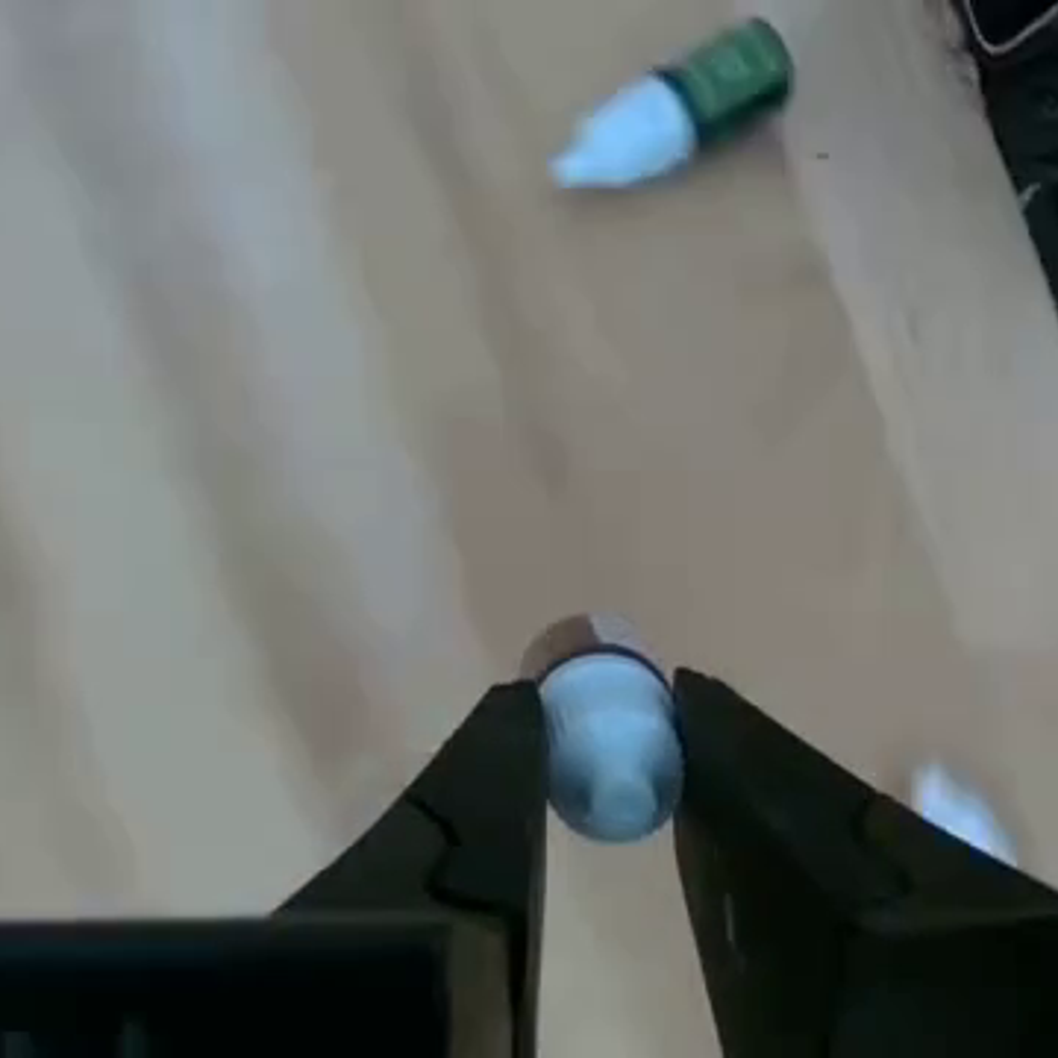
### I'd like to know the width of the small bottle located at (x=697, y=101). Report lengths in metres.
0.017 m.

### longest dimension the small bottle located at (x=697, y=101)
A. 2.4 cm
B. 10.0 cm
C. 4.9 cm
C

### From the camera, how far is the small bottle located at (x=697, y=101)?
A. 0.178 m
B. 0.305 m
A

